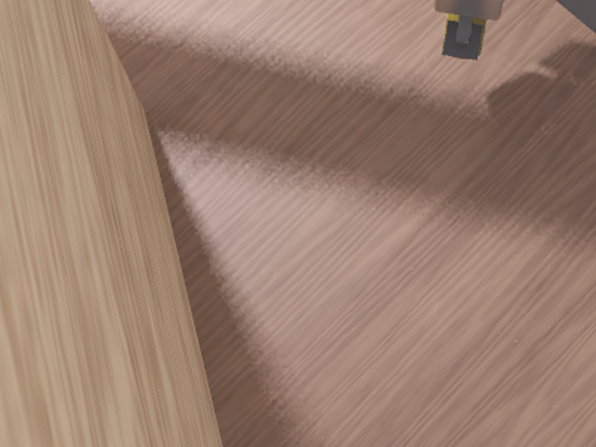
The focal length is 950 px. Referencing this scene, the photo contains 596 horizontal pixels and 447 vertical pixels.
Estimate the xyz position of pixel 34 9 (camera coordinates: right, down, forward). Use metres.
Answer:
(-0.127, -0.104, 0.465)

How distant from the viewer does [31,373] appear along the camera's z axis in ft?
0.984

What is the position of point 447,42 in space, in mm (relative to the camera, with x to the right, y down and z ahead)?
(118, -144, 741)

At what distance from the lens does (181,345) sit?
0.702 m

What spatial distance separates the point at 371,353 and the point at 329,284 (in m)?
0.071

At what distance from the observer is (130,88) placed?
823 millimetres

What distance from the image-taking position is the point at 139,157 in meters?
0.752

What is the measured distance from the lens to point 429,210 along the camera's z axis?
2.812ft

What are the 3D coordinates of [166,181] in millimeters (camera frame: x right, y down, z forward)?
(-120, -39, 874)

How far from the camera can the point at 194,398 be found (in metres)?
0.699

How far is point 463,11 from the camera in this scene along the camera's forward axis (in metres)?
0.728

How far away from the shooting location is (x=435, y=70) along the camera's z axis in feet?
2.937

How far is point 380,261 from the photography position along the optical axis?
33.31 inches
